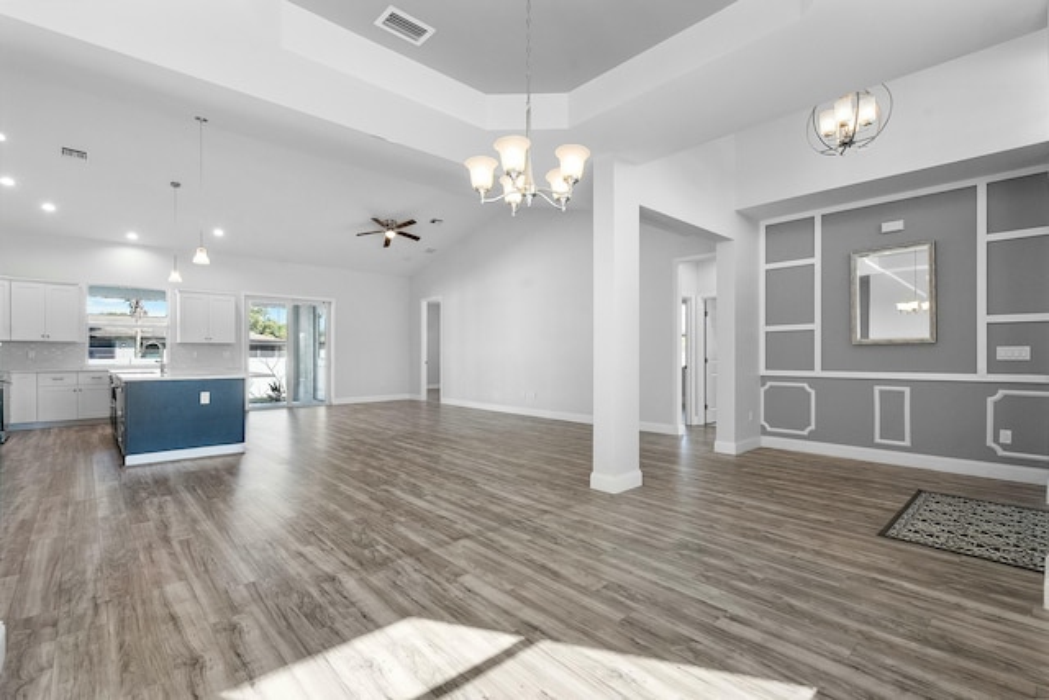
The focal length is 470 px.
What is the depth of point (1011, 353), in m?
4.17
